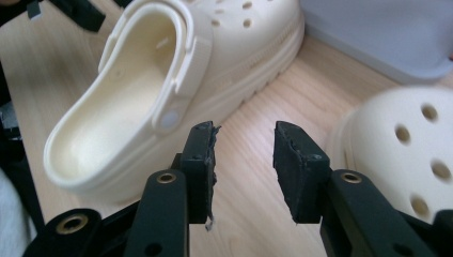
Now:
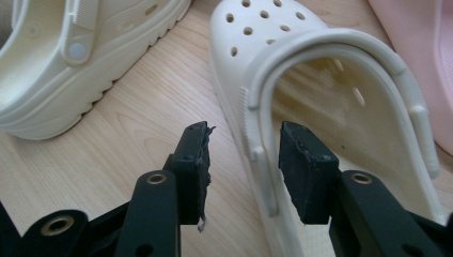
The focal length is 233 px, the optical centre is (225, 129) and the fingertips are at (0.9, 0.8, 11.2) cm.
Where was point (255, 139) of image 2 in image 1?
out of view
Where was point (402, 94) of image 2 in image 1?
out of view
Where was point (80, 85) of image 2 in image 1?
[162, 153]
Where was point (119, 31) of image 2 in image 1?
[215, 90]
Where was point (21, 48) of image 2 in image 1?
[104, 90]
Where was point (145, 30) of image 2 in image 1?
[244, 85]
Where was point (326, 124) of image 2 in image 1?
out of view
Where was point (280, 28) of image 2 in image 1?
out of view
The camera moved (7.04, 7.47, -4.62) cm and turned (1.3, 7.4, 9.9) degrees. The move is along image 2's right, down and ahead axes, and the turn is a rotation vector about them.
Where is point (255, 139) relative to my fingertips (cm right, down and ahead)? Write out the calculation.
In image 1: out of view, so can't triangulate
Estimated depth ~ 11.2 cm
Right of the camera = (x - centre x) * depth / focal length = (255 - 225) * 11.2 / 233 = 1.4 cm
Down from the camera = (y - centre y) * depth / focal length = (139 - 129) * 11.2 / 233 = 0.5 cm
From the fingertips = (right, down, depth) - fingertips = (1.4, 0.5, 11.2) - (0.9, 0.8, 11.2) = (0.5, -0.3, 0.0) cm
Between the fingers? yes
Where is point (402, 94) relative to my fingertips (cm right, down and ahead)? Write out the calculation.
In image 1: out of view, so can't triangulate
Estimated depth ~ 12.5 cm
Right of the camera = (x - centre x) * depth / focal length = (402 - 225) * 12.5 / 233 = 9.5 cm
Down from the camera = (y - centre y) * depth / focal length = (94 - 129) * 12.5 / 233 = -1.9 cm
From the fingertips = (right, down, depth) - fingertips = (9.5, -1.9, 12.5) - (0.9, 0.8, 11.2) = (8.6, -2.7, 1.3) cm
Between the fingers? no
